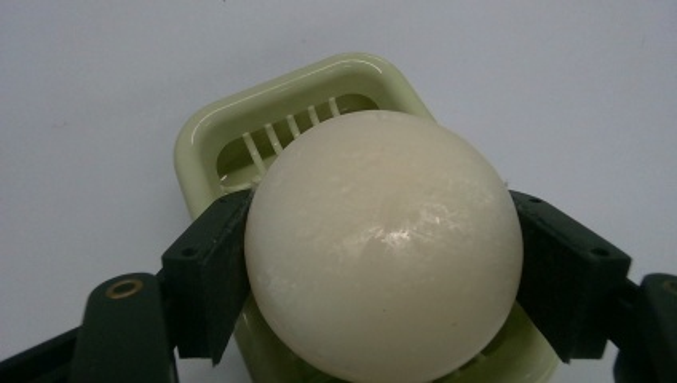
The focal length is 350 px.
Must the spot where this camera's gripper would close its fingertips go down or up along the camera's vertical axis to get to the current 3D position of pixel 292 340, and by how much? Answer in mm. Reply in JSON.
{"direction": "down", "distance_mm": 22}

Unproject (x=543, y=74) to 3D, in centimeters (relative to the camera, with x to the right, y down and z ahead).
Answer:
(9.9, -5.7, 16.6)

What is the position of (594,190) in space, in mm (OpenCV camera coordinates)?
(108, 0, 145)

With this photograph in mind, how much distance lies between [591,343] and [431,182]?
4.5cm

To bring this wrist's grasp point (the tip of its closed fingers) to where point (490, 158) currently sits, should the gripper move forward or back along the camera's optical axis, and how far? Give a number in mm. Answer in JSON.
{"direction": "forward", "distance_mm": 36}

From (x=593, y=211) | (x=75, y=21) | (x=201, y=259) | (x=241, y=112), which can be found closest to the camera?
(x=201, y=259)

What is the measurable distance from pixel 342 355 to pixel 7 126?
0.178 meters

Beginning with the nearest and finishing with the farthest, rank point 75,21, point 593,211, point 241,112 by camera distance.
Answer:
point 241,112 < point 593,211 < point 75,21

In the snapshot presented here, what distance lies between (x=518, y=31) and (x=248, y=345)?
0.189 m

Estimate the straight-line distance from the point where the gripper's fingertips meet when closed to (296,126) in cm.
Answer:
4.5

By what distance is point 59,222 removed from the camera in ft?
0.444

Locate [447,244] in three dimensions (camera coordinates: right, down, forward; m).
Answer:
(0.021, 0.010, 0.068)

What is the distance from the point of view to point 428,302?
6.6cm

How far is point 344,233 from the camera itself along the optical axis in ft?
0.224

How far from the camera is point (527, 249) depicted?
8.1 cm

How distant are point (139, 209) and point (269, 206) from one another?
90mm

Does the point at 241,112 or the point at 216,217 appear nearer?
the point at 216,217

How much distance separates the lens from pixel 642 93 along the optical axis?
0.536 feet

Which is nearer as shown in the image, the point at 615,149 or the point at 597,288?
the point at 597,288

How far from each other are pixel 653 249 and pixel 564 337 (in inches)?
3.99

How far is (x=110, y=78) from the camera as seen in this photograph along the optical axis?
0.160m

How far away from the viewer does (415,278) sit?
66 mm

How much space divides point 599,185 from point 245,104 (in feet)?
0.484

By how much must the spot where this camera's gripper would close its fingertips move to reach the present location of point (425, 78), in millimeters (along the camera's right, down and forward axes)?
(32, -61, 50)

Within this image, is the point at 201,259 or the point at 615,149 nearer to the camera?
the point at 201,259

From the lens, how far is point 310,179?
0.243 ft

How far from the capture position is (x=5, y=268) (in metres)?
0.129
